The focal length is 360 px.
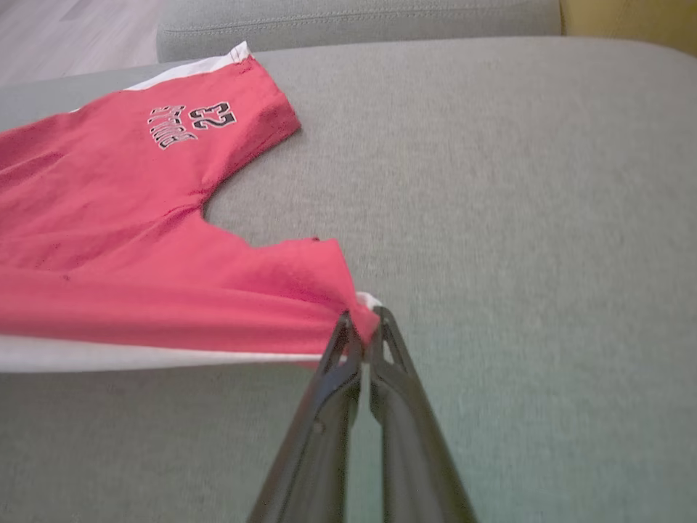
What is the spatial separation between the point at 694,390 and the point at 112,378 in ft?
0.98

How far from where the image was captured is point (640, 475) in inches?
5.64

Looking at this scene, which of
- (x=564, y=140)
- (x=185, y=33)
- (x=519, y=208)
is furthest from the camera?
(x=185, y=33)

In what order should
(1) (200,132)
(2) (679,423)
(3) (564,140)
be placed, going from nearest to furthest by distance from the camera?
(2) (679,423)
(3) (564,140)
(1) (200,132)

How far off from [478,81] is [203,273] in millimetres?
260

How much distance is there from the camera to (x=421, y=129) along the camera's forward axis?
0.875ft

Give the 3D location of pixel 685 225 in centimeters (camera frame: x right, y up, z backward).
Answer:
(20.3, 2.2, -20.5)

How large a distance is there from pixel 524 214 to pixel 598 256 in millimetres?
47

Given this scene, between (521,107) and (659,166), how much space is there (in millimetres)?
102

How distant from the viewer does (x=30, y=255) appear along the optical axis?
22.1 cm

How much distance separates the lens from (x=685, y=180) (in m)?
0.23

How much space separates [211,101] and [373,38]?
26.6 cm

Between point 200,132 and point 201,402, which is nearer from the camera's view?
point 201,402

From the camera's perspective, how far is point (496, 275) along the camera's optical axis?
198 mm

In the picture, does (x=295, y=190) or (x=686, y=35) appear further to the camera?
(x=686, y=35)

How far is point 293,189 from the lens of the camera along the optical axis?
246 mm

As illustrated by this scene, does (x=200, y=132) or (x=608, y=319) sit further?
(x=200, y=132)

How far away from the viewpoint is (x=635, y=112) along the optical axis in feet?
0.87

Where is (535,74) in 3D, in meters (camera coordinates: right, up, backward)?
(0.154, 0.154, -0.299)

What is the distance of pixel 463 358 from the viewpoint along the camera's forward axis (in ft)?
0.58

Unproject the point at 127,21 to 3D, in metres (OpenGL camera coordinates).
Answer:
(-0.792, 0.860, -1.342)

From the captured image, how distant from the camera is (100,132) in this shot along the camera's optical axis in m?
0.29

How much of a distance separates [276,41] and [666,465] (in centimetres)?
56.1
